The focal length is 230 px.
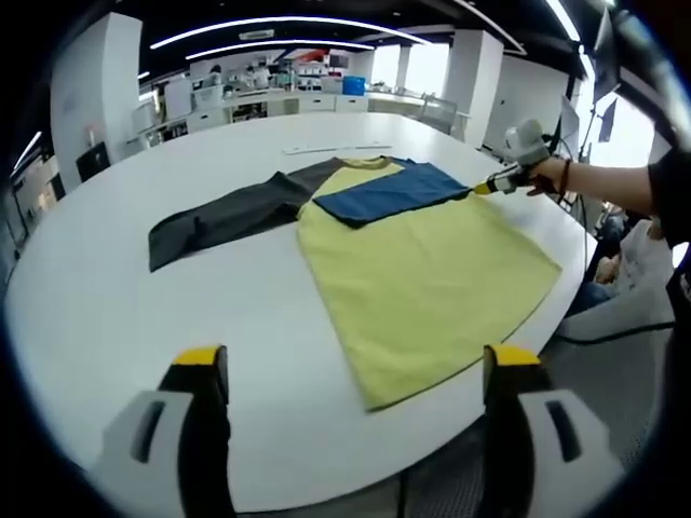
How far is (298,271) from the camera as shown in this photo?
0.776 ft

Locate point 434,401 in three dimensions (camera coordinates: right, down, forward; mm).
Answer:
(64, 118, 147)

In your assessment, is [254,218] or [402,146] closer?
[254,218]

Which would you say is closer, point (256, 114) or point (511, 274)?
point (511, 274)

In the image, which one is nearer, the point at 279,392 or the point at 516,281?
the point at 279,392

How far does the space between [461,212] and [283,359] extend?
0.354 metres

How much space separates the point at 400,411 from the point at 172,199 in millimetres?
492

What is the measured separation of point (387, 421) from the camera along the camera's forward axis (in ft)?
0.445

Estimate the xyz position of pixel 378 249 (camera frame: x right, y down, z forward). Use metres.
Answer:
(0.028, -0.006, 0.271)

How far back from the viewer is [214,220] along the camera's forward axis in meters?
0.279

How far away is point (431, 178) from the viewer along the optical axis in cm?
44.3

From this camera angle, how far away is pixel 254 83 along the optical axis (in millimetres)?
3725

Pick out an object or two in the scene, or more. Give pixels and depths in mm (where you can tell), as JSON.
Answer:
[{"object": "yellow T-shirt", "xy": [427, 270], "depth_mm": 253}, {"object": "white round table", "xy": [97, 291]}]

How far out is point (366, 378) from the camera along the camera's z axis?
0.161 m

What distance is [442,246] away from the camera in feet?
0.947

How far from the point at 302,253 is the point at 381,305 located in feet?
0.354

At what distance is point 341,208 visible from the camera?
0.321 m

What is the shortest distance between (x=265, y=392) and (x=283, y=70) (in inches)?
233.53
